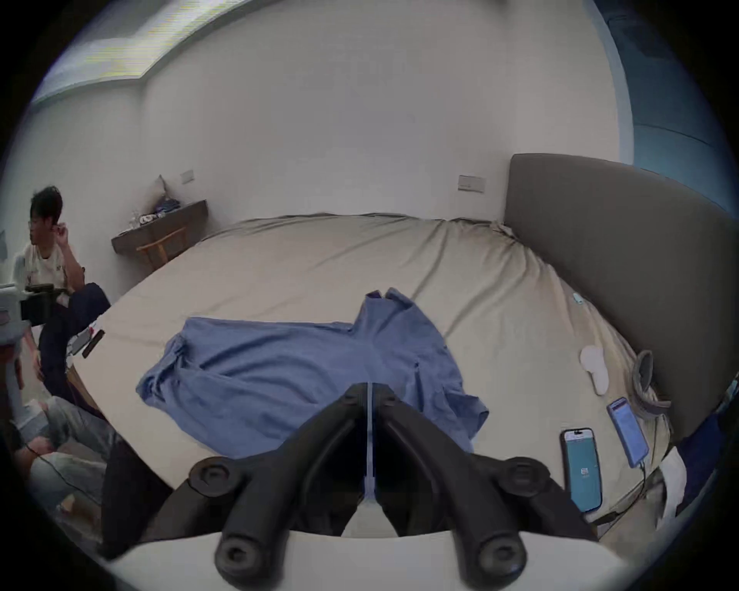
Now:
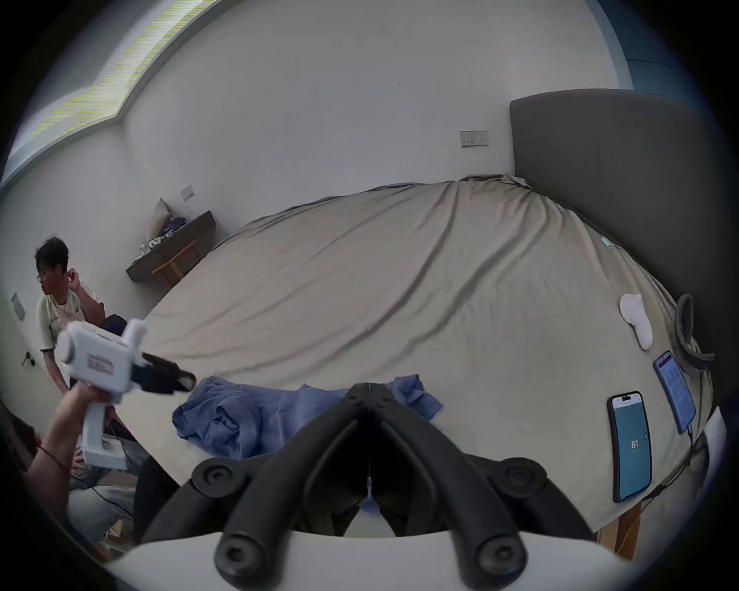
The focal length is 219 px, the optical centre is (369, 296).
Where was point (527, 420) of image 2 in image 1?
[487, 442]
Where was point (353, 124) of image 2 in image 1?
[363, 149]
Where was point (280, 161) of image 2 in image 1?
[285, 168]
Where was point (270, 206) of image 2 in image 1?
[266, 209]
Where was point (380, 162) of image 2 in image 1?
[380, 190]
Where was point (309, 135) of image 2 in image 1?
[319, 149]
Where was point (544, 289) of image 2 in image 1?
[514, 334]
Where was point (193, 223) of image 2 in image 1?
[187, 209]
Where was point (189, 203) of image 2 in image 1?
[187, 187]
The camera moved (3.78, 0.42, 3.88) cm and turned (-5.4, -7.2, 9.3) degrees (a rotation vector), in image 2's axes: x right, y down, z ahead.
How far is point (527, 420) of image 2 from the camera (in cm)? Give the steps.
In image 1: (487, 442)
Lens distortion: too large to triangulate
Depth by eye ≈ 19.9 cm
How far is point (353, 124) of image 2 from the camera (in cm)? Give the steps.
In image 1: (363, 149)
Lens distortion: too large to triangulate
Depth by eye ≈ 102.4 cm
